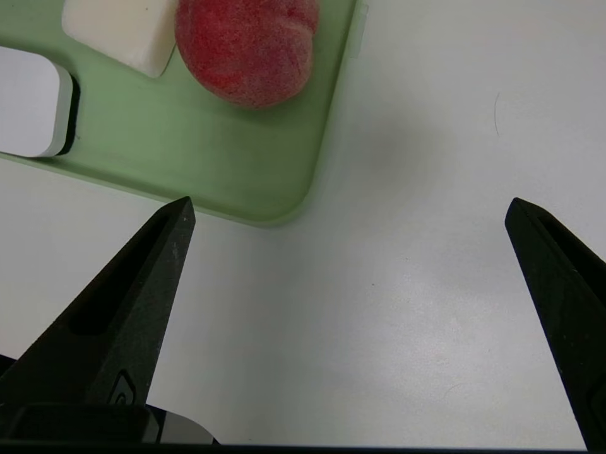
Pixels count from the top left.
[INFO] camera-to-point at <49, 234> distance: 28.1 cm.
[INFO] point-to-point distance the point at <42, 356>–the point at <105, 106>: 23.4 cm.
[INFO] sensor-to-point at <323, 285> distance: 25.2 cm.
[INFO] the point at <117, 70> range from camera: 26.0 cm.
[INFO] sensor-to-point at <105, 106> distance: 26.3 cm.
